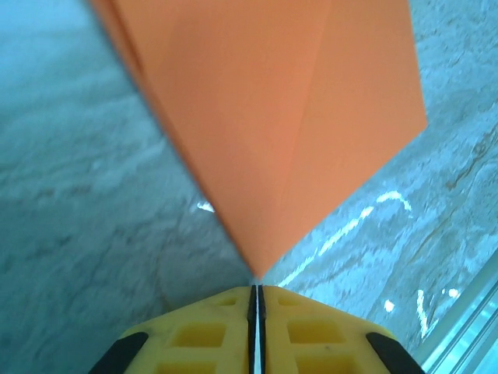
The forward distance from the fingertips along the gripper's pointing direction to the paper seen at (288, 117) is 1.9 cm.
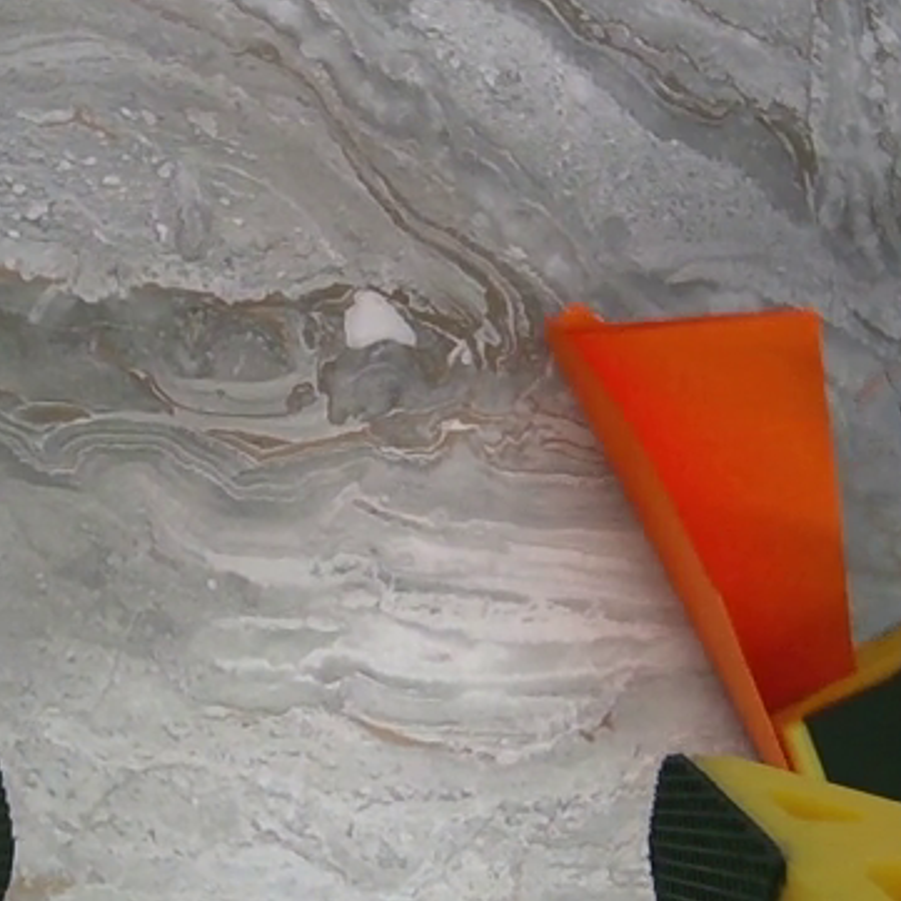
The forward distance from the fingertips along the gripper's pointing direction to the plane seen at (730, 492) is 16.1 cm.
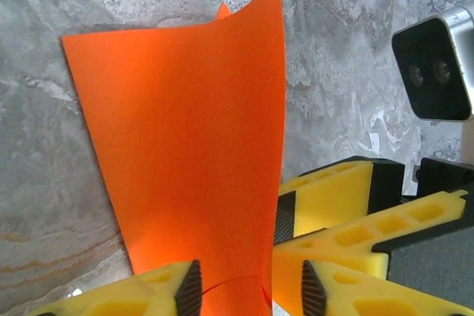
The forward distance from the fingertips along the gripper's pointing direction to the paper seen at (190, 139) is 3.3 cm.
